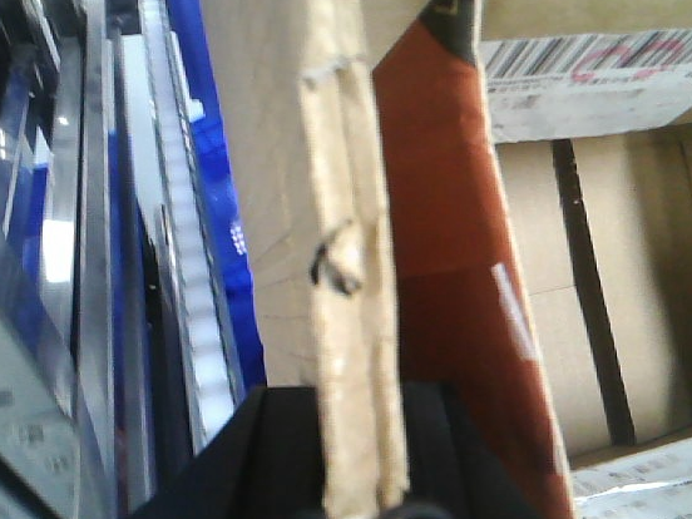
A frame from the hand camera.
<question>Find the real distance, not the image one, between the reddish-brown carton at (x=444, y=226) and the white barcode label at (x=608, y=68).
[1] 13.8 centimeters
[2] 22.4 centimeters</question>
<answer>[1]</answer>
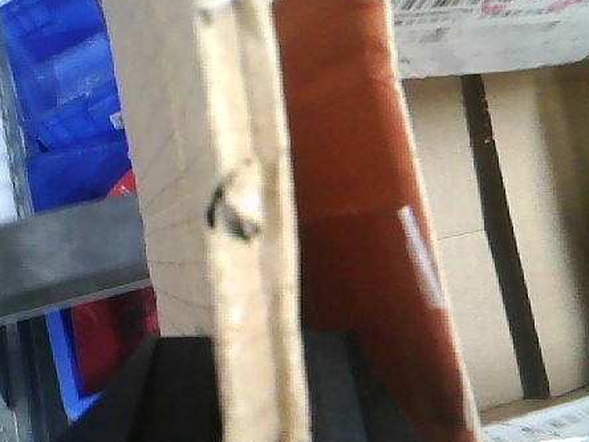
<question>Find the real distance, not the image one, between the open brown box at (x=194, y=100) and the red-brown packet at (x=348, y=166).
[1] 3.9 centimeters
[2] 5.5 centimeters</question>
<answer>[2]</answer>
